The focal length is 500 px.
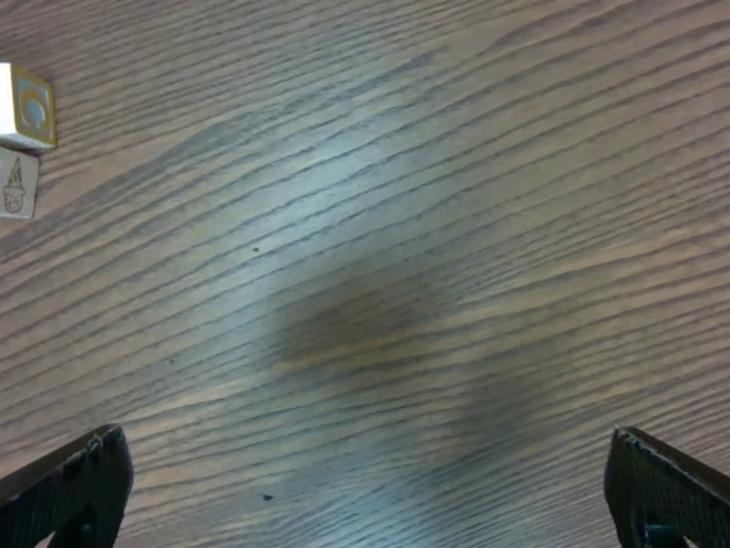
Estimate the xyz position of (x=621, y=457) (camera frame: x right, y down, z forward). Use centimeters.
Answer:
(4.7, 3.3, 9.0)

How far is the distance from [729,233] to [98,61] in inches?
12.58

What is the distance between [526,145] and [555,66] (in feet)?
0.133

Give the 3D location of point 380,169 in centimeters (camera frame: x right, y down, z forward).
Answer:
(0.8, -5.0, 23.8)

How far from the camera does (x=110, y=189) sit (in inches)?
9.30

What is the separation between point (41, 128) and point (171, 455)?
166mm

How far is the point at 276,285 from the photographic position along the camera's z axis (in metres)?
0.240

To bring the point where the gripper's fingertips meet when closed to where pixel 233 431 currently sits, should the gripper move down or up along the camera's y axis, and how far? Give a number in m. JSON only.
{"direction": "down", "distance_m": 0.043}

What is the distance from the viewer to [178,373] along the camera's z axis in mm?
241

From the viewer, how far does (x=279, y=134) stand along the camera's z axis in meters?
0.236

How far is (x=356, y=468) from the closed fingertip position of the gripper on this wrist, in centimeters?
16.2

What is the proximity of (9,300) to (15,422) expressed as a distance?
2.35 inches

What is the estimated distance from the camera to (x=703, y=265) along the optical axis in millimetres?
244

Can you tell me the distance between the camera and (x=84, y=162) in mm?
235

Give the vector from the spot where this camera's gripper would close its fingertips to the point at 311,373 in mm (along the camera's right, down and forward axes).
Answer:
(-26, 14, 147)

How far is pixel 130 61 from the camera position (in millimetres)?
234

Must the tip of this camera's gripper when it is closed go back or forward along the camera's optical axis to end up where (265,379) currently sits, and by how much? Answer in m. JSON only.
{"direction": "forward", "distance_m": 0.147}

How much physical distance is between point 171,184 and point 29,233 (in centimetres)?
7.3

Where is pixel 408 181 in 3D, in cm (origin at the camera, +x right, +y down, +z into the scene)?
(2.1, -4.4, 23.9)

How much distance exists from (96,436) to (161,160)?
0.587ft

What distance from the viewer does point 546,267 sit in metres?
0.242

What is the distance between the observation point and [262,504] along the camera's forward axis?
0.245 meters
